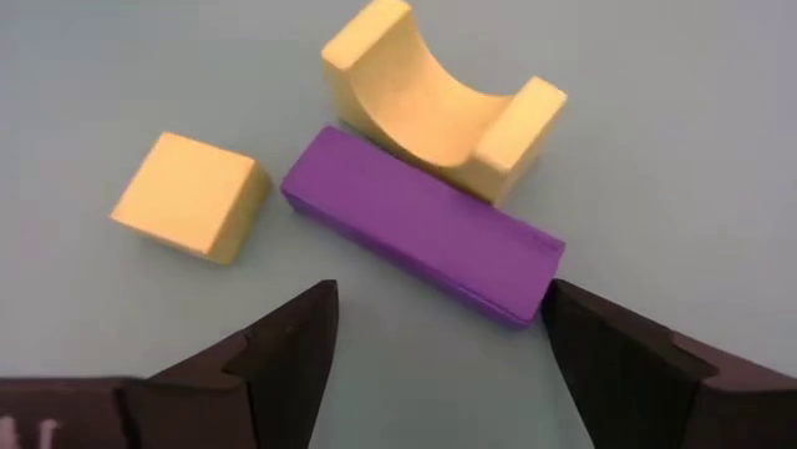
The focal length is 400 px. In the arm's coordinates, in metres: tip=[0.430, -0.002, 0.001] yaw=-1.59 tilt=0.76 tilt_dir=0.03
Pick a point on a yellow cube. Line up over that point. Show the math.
Yellow cube: at (191, 197)
Where the gripper would land: (438, 294)
Offset right in the picture ~ -0.066 m
Offset up in the picture ~ 0.024 m
Picture right, in the arm's axes = (cos(yaw), sin(yaw)) = (cos(-1.59), sin(-1.59)) = (-0.019, -1.000)
Picture up, in the arm's axes = (-sin(yaw), cos(yaw)) = (1.000, -0.019)
Move = offset right * picture right + offset up * picture up = -0.066 * (-0.019, -1.000) + 0.024 * (1.000, -0.019) = (0.025, 0.066) m
Goal = tip + move = (0.430, -0.002) + (0.025, 0.066) = (0.455, 0.064) m
Length of the move = sqrt(0.025**2 + 0.066**2) = 0.071 m
Lined up before moving (within 0.02 m)? 0.071 >= 0.02, so no
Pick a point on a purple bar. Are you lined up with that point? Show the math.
Purple bar: at (421, 225)
Where the gripper would land: (438, 294)
Offset right in the picture ~ -0.004 m
Offset up in the picture ~ 0.015 m
Picture right, in the arm's axes = (cos(yaw), sin(yaw)) = (cos(-1.59), sin(-1.59)) = (-0.019, -1.000)
Picture up, in the arm's axes = (-sin(yaw), cos(yaw)) = (1.000, -0.019)
Move = offset right * picture right + offset up * picture up = -0.004 * (-0.019, -1.000) + 0.015 * (1.000, -0.019) = (0.015, 0.004) m
Goal = tip + move = (0.430, -0.002) + (0.015, 0.004) = (0.445, 0.002) m
Length of the move = sqrt(0.015**2 + 0.004**2) = 0.016 m
Lined up (within 0.02 m)? 0.016 < 0.02, so yes
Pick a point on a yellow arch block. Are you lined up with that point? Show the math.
Yellow arch block: at (438, 101)
Where the gripper would land: (438, 294)
Offset right in the picture ~ 0.002 m
Offset up in the picture ~ 0.054 m
Picture right, in the arm's axes = (cos(yaw), sin(yaw)) = (cos(-1.59), sin(-1.59)) = (-0.019, -1.000)
Picture up, in the arm's axes = (-sin(yaw), cos(yaw)) = (1.000, -0.019)
Move = offset right * picture right + offset up * picture up = 0.002 * (-0.019, -1.000) + 0.054 * (1.000, -0.019) = (0.054, -0.003) m
Goal = tip + move = (0.430, -0.002) + (0.054, -0.003) = (0.484, -0.005) m
Length of the move = sqrt(0.054**2 + (-0.003)**2) = 0.054 m
Lined up (within 0.02 m)? 0.054 >= 0.02, so no
